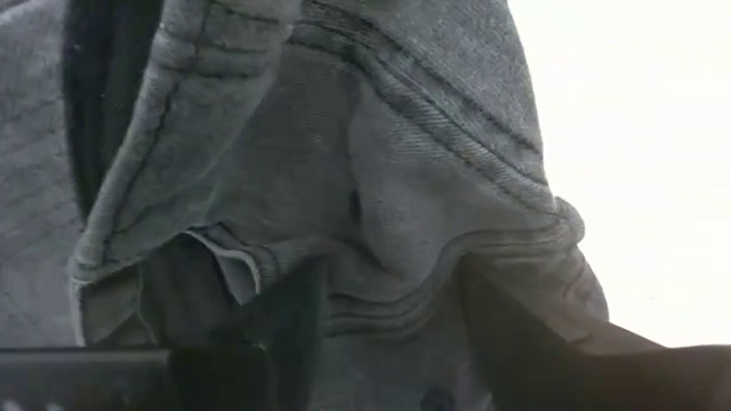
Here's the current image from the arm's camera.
Where is the grey denim-like fabric near column 377, row 194 relative to my fingertips, in my own frame? Left: 0.2 inches, up: 0.9 inches and forward: 0.1 inches.
